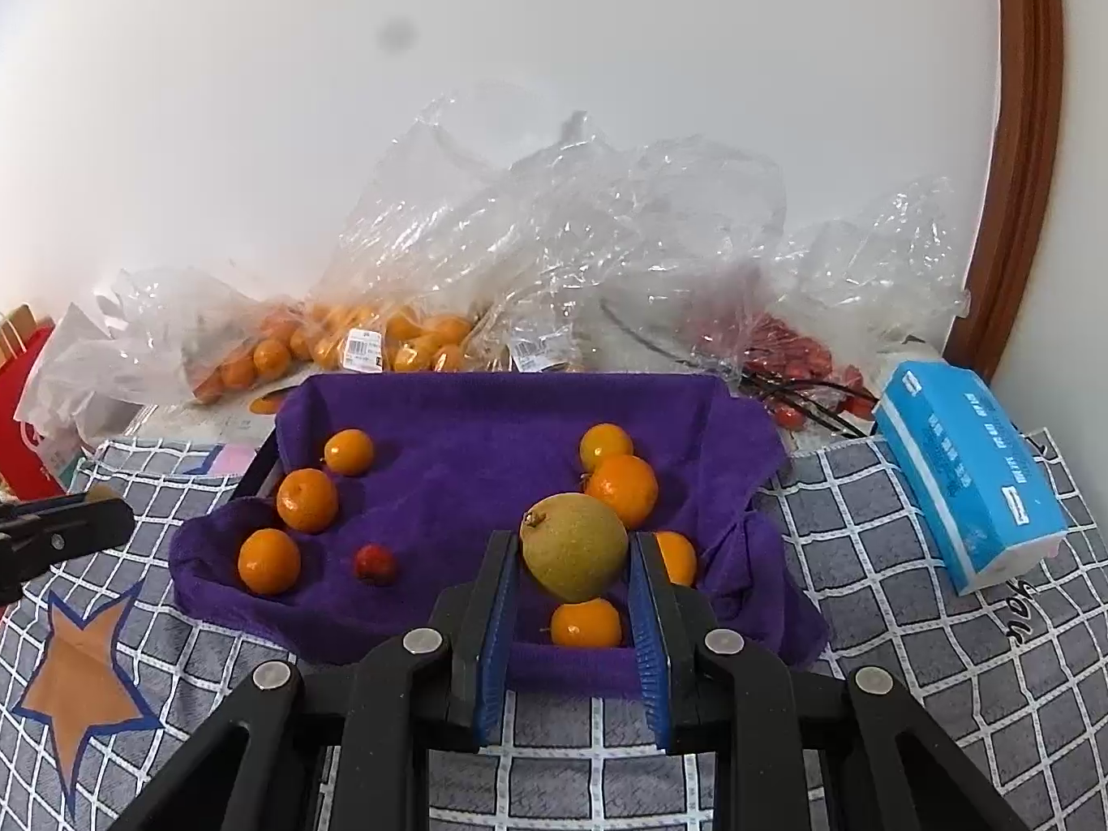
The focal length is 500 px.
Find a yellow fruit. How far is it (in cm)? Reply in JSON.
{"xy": [570, 536], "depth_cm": 10.8}
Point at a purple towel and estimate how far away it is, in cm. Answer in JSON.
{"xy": [466, 448], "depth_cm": 34.6}
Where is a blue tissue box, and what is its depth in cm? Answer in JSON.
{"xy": [994, 514], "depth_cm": 20.0}
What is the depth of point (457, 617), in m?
0.09
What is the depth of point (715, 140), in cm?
37.9
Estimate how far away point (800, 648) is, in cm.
20.9
